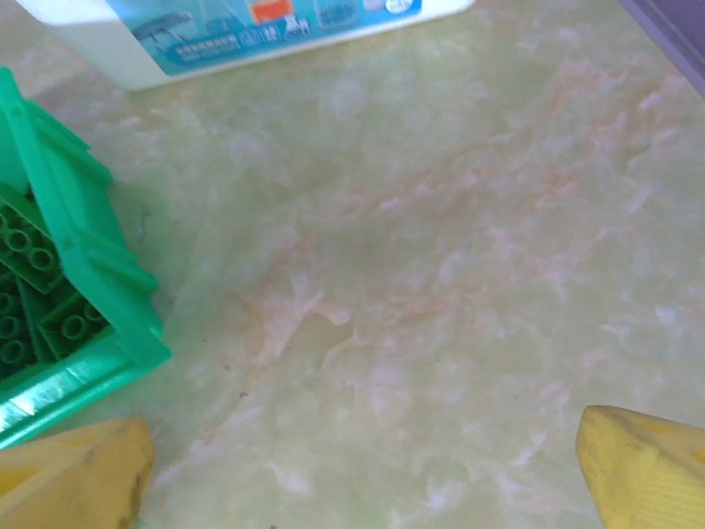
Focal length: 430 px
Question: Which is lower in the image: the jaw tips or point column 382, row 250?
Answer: the jaw tips

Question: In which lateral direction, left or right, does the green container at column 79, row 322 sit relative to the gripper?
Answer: left

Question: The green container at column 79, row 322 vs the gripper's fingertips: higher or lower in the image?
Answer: higher

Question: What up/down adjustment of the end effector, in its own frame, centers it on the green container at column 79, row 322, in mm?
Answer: down by 64 mm

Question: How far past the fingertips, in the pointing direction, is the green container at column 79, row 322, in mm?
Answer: 145 mm

